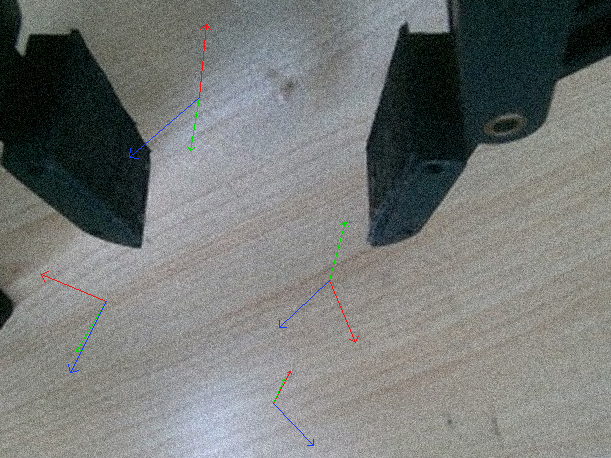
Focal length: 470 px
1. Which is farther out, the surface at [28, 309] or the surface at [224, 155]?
In this photo, of the surface at [28, 309] and the surface at [224, 155], the more distant one is the surface at [28, 309].
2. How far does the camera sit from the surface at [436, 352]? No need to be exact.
From the lens, the surface at [436, 352] is about 8 in away.
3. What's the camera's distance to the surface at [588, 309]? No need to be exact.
The surface at [588, 309] lies at roughly 8 in from the camera.
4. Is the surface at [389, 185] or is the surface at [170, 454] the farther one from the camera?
Seen from the camera, of the surface at [389, 185] and the surface at [170, 454] the further one is the surface at [170, 454].
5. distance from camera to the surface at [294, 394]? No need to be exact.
The surface at [294, 394] is at a depth of 8 in.
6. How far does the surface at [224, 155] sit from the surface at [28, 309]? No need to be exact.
Measured in 3D, the distance from the surface at [28, 309] to the surface at [224, 155] is 4 in.
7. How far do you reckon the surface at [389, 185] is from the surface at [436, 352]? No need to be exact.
The surface at [436, 352] lies at a distance from the surface at [389, 185] of about 5 in.
